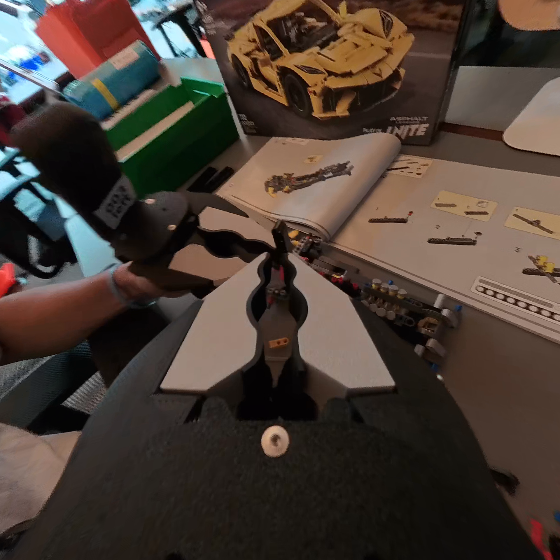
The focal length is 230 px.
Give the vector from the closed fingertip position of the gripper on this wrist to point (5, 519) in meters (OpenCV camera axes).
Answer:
(-0.231, 0.218, 0.046)

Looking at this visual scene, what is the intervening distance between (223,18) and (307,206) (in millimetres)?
327

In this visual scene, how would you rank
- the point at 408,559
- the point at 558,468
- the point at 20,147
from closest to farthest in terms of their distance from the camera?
the point at 408,559 < the point at 20,147 < the point at 558,468

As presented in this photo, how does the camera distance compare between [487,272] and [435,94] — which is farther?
[435,94]

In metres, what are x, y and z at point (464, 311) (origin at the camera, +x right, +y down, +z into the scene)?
(0.181, 0.031, 0.230)

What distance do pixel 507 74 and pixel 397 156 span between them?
237mm

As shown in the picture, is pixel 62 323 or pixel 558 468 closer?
pixel 558 468

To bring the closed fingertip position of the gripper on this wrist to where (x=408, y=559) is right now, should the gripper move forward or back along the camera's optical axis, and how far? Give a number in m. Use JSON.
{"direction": "back", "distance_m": 0.116}

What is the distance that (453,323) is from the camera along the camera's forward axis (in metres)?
0.215

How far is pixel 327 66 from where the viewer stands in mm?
339

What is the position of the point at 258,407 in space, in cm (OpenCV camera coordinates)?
(-2.2, 13.1, 24.3)

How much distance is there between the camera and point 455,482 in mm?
47

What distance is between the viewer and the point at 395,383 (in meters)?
0.065

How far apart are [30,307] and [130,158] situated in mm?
284

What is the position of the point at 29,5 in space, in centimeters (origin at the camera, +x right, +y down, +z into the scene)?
(-241.8, -264.9, 227.2)

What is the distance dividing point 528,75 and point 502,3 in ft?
0.686

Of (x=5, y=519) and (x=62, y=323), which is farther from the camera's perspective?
(x=62, y=323)

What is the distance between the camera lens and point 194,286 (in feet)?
0.566

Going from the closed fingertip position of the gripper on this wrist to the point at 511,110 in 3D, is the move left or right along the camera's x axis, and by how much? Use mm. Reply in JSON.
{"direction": "right", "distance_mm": 334}

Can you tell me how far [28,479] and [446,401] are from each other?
0.372 metres

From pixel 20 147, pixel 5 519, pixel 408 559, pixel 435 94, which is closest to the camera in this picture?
pixel 408 559

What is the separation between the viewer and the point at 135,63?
3.006 feet

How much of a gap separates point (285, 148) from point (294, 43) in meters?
0.148

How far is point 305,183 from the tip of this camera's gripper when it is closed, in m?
0.272

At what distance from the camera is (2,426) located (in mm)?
261

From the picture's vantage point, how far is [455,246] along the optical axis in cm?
26.2

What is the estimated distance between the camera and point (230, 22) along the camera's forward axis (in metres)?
0.363
